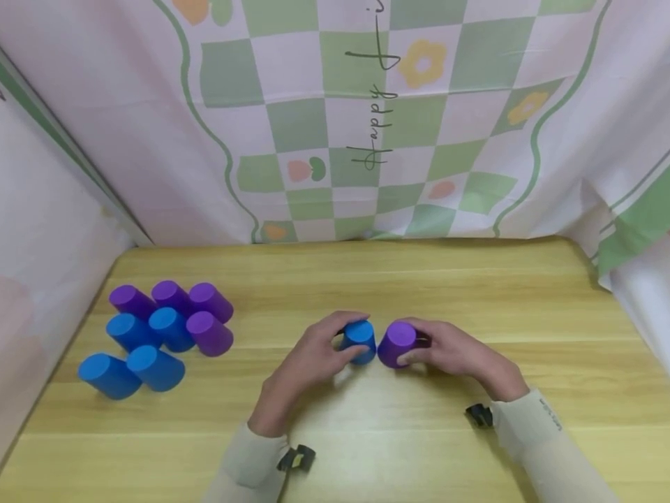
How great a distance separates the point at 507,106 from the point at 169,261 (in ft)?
2.345

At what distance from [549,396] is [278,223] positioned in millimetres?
577

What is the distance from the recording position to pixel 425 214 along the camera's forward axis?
2.212 feet

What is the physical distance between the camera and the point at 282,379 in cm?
43.7

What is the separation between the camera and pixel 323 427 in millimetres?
495

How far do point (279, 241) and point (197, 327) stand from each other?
0.304m

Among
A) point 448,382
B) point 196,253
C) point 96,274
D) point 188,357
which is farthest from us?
point 196,253

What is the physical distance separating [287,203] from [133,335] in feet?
1.163

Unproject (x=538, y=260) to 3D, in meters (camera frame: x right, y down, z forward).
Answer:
(0.422, 0.020, 0.694)

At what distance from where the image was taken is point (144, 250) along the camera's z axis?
2.524 feet

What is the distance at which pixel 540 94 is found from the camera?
469 mm

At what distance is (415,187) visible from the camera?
616mm

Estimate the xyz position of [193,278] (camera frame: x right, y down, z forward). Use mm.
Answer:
(-294, 62, 692)

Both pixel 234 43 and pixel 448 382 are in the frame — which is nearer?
pixel 234 43

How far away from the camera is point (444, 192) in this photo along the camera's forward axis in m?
0.636

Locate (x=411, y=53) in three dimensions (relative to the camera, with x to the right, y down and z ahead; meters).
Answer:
(0.093, -0.269, 0.406)

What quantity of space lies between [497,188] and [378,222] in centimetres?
23.8

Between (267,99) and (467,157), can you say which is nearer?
(267,99)

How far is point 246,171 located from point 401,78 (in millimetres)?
294

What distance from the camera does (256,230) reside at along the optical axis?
72.6 centimetres

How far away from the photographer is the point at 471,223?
65.3 cm

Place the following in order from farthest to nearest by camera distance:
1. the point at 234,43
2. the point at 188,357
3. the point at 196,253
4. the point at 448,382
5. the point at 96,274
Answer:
the point at 196,253, the point at 96,274, the point at 188,357, the point at 448,382, the point at 234,43

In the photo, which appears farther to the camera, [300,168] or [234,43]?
[300,168]
